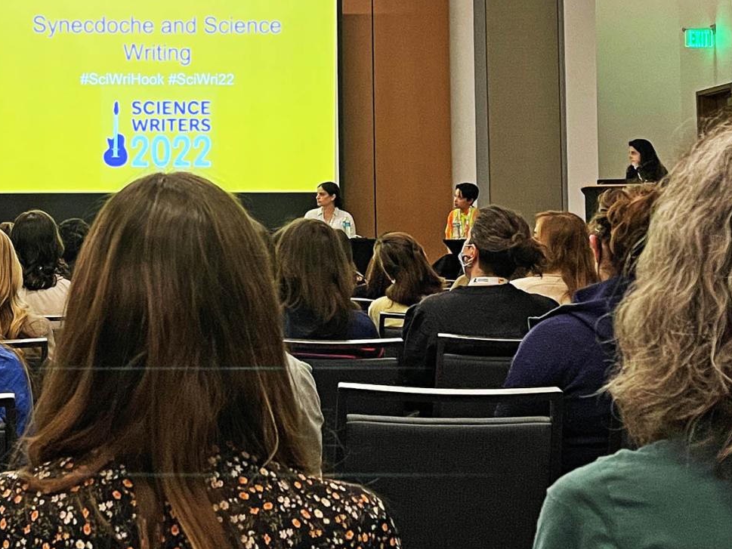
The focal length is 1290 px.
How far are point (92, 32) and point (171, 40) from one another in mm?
589

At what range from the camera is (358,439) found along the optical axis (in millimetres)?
2137

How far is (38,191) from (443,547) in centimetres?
761

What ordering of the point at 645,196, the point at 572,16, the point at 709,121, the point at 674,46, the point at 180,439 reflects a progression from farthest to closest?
the point at 674,46, the point at 572,16, the point at 645,196, the point at 709,121, the point at 180,439

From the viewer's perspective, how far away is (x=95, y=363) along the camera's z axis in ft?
3.86

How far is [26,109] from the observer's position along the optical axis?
930cm

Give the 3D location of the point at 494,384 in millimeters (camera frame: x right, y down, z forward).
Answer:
(302, 265, 3160)

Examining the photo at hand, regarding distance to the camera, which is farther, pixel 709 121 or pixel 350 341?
pixel 350 341

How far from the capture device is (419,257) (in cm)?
467

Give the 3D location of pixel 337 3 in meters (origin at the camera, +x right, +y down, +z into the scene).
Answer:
(-0.22, -2.02, 9.70)

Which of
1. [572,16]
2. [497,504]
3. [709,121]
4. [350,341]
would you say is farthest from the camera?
[572,16]

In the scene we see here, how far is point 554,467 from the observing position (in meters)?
2.26

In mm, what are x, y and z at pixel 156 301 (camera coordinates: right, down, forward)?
(-193, 25, 1177)

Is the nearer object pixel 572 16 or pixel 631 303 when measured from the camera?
pixel 631 303

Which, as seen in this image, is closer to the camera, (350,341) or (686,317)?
(686,317)

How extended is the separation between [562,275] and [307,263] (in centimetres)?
78

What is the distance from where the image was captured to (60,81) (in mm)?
9292

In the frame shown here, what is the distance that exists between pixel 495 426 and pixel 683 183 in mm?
954

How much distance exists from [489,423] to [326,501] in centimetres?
100

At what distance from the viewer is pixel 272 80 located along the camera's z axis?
9.61 m

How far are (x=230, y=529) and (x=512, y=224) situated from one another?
2.91 metres

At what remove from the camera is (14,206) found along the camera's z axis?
30.4ft

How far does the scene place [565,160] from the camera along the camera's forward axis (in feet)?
30.3
